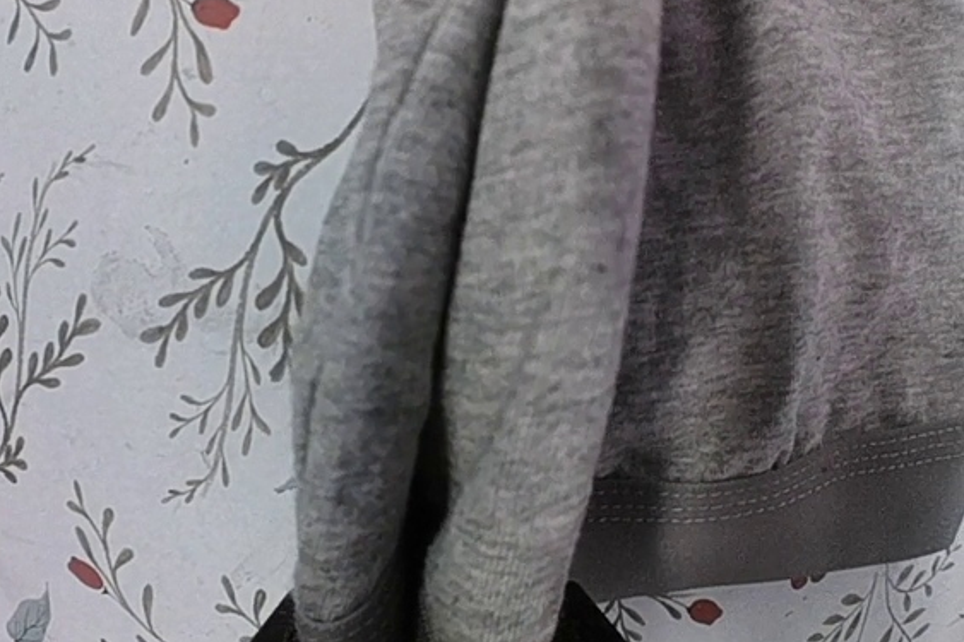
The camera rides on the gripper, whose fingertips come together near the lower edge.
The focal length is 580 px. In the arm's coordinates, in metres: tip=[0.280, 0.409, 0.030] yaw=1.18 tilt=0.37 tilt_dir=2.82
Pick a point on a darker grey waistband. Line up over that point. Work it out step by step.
Darker grey waistband: pixel (877, 497)
Spot straight below the gripper: (433, 610)
Gap right in the image ≈ 0.094 m
Gap up in the image ≈ 0.011 m
Image right, in the arm's axes = (cos(yaw), sin(yaw)) = (cos(1.18), sin(1.18)) = (0.381, 0.925)
Image up, in the arm's axes = (-sin(yaw), cos(yaw)) = (-0.925, 0.381)
Move = gap right × image right + gap up × image up = 0.094 × (0.381, 0.925) + 0.011 × (-0.925, 0.381) = (0.026, 0.091) m
Target = tip + move = (0.280, 0.409) + (0.026, 0.091) = (0.306, 0.500) m
Length of the move = √(0.026² + 0.091²) = 0.095 m
Lined up before the move (within 0.02 m)? 0.095 ≥ 0.02, so no
